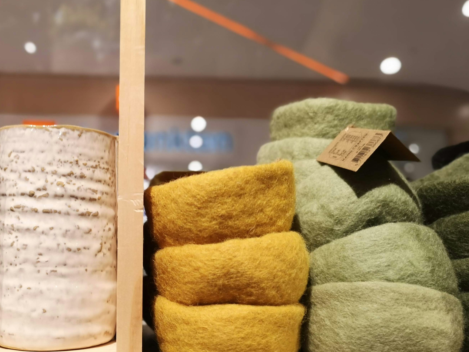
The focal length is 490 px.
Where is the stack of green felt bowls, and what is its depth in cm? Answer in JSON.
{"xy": [365, 251], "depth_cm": 46.5}
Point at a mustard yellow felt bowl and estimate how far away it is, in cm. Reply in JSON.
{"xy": [228, 339], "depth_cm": 43.3}
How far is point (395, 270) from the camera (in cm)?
45.3
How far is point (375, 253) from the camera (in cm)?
46.2
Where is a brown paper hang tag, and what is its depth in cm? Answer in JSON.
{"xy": [363, 148], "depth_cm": 49.7}
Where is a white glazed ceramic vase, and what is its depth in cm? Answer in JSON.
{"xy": [54, 239], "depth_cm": 47.0}
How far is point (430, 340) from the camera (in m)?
0.436
